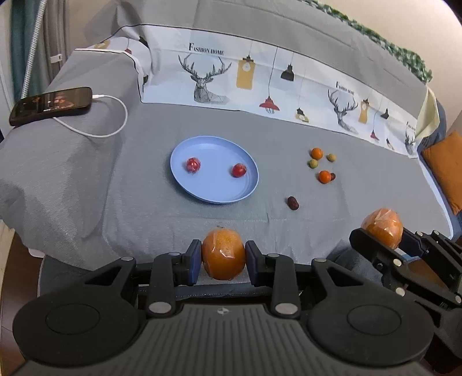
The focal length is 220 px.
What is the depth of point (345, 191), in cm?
55.2
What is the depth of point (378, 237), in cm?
13.1
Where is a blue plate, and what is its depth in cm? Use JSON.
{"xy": [214, 185], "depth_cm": 45.1}
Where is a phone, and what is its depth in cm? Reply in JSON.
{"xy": [52, 104], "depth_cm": 25.1}
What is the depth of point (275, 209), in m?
0.455
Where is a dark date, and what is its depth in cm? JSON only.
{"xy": [292, 202], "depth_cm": 46.3}
